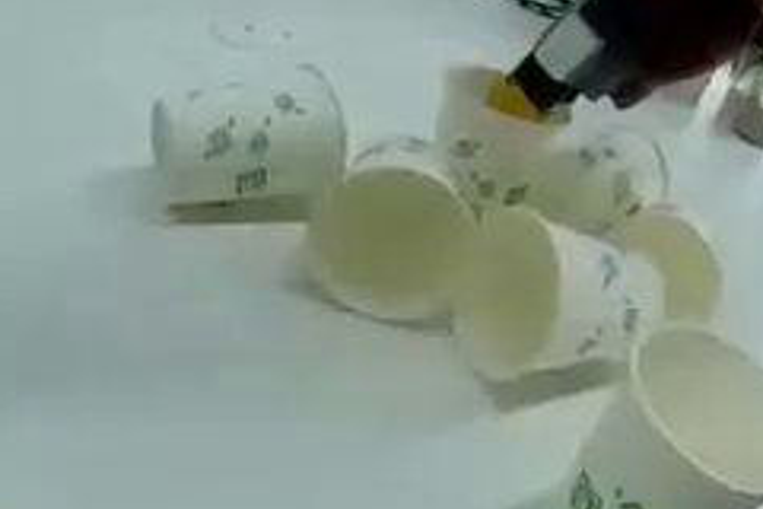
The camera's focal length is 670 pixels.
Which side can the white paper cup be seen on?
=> left
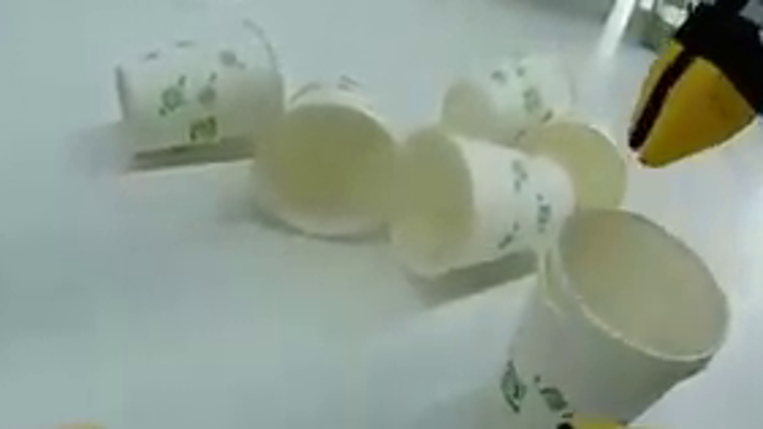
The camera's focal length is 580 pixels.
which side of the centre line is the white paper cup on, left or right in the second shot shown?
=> left
